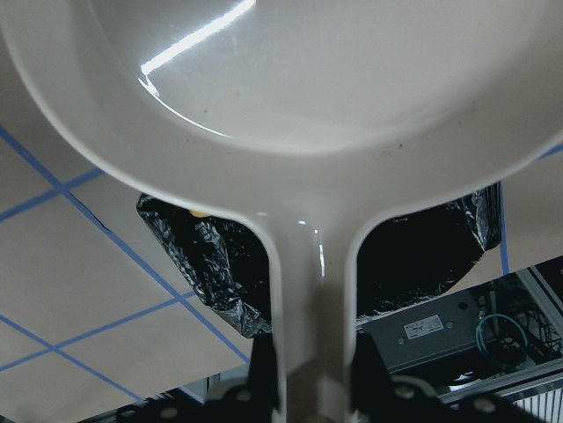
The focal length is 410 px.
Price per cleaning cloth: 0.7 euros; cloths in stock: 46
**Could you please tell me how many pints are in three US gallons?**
24 US pints

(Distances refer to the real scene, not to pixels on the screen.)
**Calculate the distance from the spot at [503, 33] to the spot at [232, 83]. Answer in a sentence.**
Measured in 3D, the distance from the spot at [503, 33] to the spot at [232, 83] is 11.6 cm.

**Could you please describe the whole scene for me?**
A large, glossy white object with a narrow neck fills the top and middle of the view, with dark gripper parts around it at the bottom edge. Behind it are pale tiles with blue lines between them and something covered in shiny, crinkled black plastic. At the lower right is some dark equipment with a pale label and a thin blue-green cable.

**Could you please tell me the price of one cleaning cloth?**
One cleaning cloth costs 0.7 euros.

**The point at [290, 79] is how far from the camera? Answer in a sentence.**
Looking through the camera, the point at [290, 79] is about 18.7 cm away.

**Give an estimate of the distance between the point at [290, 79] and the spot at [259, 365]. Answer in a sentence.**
The straight-line distance between the point at [290, 79] and the spot at [259, 365] is 12.4 cm.

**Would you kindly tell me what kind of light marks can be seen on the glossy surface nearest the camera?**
Bright white reflected highlights

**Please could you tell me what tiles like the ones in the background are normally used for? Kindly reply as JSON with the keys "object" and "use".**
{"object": "tiles", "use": "covering floors or walls with a hard, easy-to-clean surface"}

